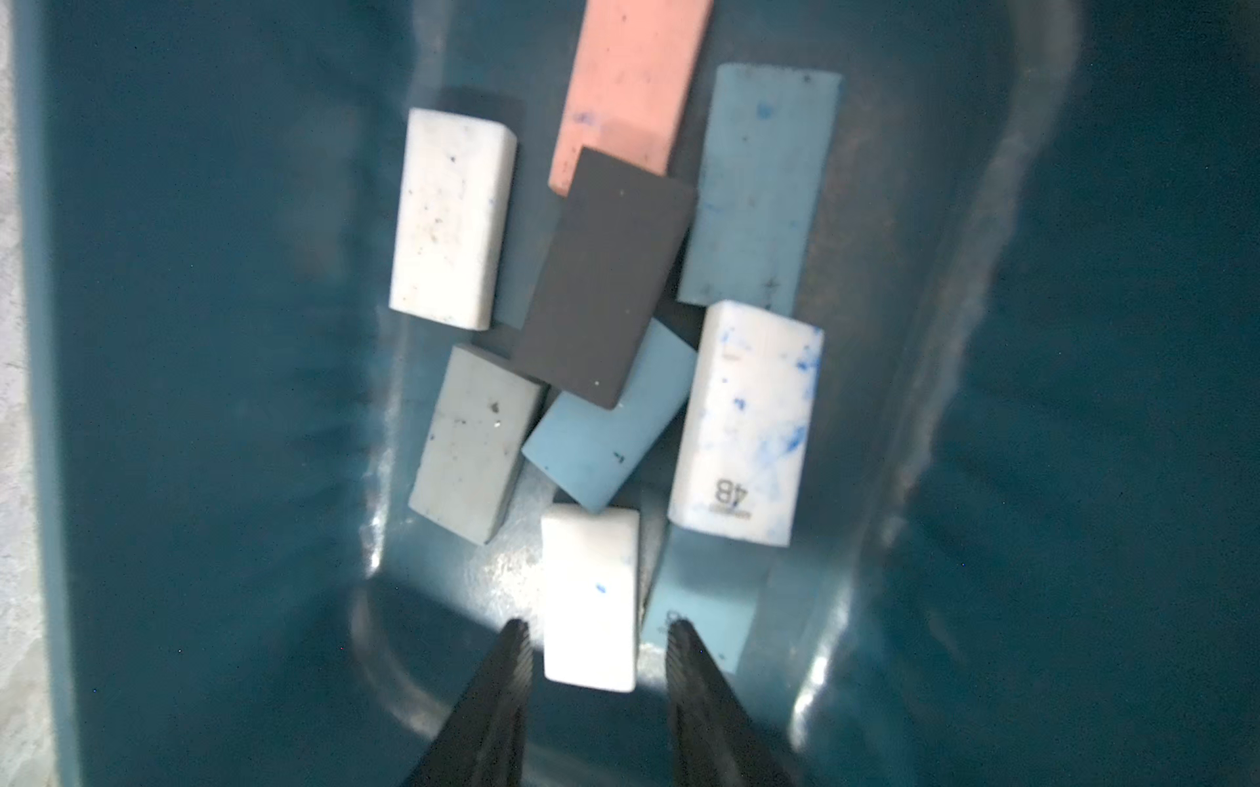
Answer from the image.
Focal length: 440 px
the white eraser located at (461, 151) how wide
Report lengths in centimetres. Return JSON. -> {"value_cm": 2.5}
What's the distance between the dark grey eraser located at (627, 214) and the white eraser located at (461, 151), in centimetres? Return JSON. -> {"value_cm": 4.3}
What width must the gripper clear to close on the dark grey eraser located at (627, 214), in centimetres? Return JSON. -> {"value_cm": 2.4}
